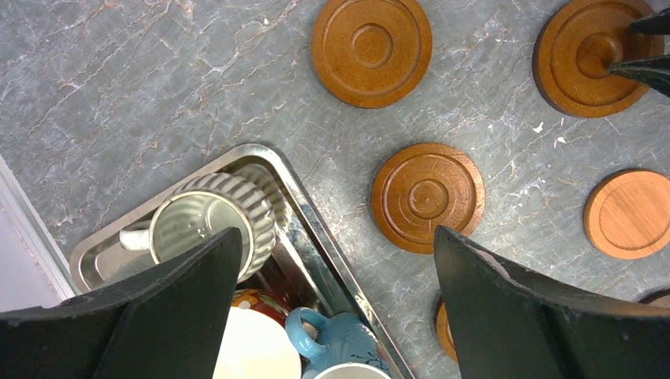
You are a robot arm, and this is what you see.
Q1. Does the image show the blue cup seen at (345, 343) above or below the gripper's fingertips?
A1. below

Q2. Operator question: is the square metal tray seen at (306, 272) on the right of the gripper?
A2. nope

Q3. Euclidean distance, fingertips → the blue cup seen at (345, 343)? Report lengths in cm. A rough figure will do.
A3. 17 centimetres

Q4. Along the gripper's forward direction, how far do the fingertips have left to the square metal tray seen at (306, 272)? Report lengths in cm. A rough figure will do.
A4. 8 centimetres

